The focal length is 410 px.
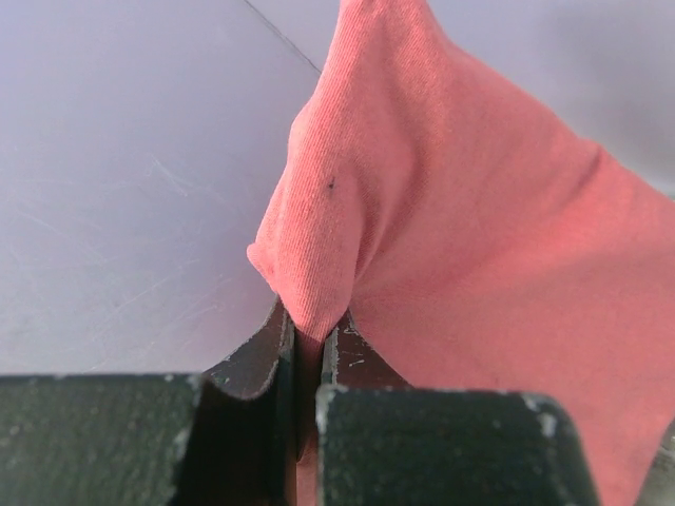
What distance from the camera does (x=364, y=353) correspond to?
0.300ft

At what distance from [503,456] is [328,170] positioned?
8.1 cm

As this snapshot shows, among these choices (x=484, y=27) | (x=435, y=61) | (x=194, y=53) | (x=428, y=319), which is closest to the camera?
(x=435, y=61)

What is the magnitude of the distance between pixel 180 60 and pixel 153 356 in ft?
0.840

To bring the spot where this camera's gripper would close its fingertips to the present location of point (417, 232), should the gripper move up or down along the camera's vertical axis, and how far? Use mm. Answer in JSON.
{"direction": "up", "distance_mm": 26}

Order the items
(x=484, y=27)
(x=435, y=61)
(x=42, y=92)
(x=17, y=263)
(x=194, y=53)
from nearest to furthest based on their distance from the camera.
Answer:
(x=435, y=61) < (x=484, y=27) < (x=42, y=92) < (x=17, y=263) < (x=194, y=53)

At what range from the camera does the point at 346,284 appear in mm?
112

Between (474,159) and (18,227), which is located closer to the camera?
(474,159)

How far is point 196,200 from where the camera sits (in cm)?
36.0

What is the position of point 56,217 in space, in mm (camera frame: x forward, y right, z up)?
(297, -203, 28)

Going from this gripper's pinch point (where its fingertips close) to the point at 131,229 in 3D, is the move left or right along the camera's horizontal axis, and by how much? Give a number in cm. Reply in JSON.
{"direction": "left", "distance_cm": 16.0}

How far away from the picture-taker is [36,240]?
0.963ft

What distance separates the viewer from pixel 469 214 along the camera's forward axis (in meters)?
0.149

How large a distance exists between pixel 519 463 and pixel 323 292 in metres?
0.079

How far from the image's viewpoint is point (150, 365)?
0.378 meters

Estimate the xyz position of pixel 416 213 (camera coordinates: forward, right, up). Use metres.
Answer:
(0.141, 0.027, 0.014)

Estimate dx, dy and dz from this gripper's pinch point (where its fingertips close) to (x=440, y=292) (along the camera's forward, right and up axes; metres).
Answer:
(0.006, 0.045, 0.004)

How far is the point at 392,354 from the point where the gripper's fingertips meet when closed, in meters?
0.032

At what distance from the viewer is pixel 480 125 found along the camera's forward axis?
138 mm

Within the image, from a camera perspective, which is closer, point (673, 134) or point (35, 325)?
point (673, 134)

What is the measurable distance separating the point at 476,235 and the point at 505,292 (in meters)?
0.027

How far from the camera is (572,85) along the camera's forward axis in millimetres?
230

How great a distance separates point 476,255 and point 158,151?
0.273m

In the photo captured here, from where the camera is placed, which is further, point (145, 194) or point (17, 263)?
point (145, 194)

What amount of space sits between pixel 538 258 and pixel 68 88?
0.309m

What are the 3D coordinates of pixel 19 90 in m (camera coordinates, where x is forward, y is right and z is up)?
(0.262, -0.203, 0.106)

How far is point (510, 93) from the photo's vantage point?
0.139m
